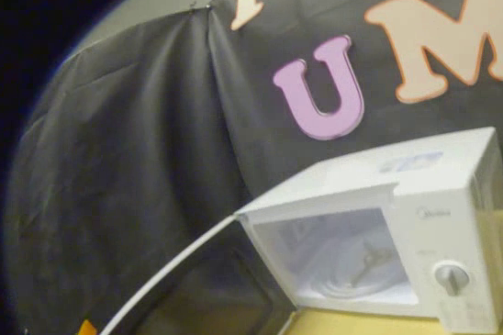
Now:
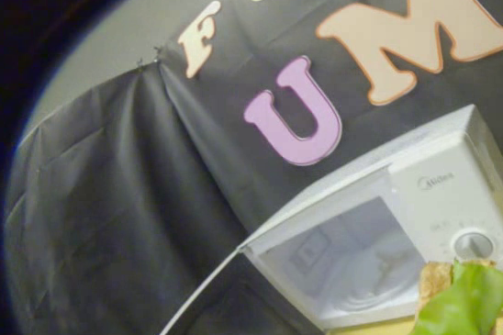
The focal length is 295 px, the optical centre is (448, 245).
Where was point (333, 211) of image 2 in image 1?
[333, 211]
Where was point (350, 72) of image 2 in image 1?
[385, 63]
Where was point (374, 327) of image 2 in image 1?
[345, 315]
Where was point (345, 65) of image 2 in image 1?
[383, 55]
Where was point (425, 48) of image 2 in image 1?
[465, 57]
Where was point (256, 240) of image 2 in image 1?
[254, 212]
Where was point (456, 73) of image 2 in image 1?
[488, 90]
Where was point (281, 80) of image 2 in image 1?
[318, 53]
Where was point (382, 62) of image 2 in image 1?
[419, 61]
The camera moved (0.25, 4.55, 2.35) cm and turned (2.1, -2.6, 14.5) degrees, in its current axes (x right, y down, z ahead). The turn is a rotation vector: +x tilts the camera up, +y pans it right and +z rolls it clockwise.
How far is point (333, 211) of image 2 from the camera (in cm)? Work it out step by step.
In image 1: (333, 211)
Lens distortion: too large to triangulate
Depth: about 33.4 cm
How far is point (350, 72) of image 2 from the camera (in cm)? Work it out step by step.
In image 1: (385, 63)
Lens distortion: too large to triangulate
Depth: about 54.4 cm
